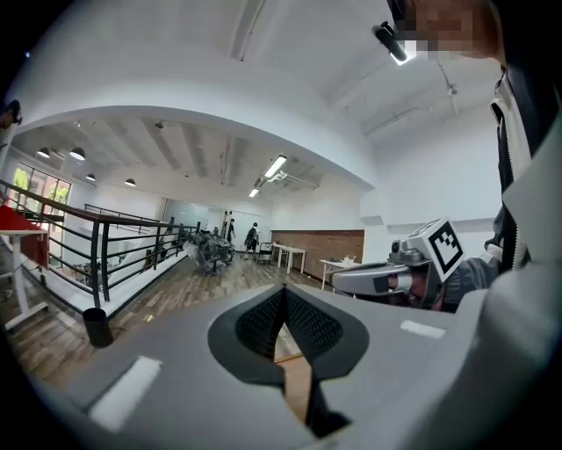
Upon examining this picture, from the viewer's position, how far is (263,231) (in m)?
5.70

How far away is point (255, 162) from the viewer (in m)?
4.05

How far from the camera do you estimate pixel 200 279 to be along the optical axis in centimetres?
228.7

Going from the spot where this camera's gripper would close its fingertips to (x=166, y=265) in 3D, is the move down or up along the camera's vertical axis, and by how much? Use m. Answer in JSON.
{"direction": "down", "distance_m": 0.962}

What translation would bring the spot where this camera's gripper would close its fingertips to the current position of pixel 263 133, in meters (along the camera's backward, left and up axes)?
(-1.129, 0.200, 0.972)

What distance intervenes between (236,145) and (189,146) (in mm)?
1592

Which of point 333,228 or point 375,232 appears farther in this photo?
point 333,228

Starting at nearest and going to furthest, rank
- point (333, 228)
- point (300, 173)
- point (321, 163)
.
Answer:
1. point (321, 163)
2. point (333, 228)
3. point (300, 173)

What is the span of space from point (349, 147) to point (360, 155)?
0.28 meters

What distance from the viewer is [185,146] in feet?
11.55

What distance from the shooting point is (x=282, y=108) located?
1.34m

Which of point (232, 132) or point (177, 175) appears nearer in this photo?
point (232, 132)

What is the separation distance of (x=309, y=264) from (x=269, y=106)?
3856 millimetres

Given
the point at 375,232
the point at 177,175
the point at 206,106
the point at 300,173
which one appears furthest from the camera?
the point at 177,175

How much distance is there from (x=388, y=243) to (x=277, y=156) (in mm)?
2860

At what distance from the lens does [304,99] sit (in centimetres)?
149.5

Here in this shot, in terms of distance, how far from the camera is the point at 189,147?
3.30 metres

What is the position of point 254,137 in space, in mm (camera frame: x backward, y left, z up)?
(-1319, 311, 924)

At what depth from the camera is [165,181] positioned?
4.45 meters

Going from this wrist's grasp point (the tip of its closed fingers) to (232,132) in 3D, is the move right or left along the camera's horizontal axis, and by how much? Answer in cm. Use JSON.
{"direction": "left", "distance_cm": 55.8}

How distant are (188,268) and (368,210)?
4.10m

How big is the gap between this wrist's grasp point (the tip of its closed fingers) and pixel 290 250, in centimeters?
404.9

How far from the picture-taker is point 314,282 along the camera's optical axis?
3.19 metres

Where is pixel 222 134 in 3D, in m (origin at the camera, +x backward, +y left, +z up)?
(-2.916, 1.550, 2.248)

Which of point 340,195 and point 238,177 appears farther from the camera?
point 238,177

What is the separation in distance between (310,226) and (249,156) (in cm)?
286.4

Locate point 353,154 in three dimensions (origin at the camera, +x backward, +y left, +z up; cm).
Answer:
(-181.1, -112.8, 104.1)
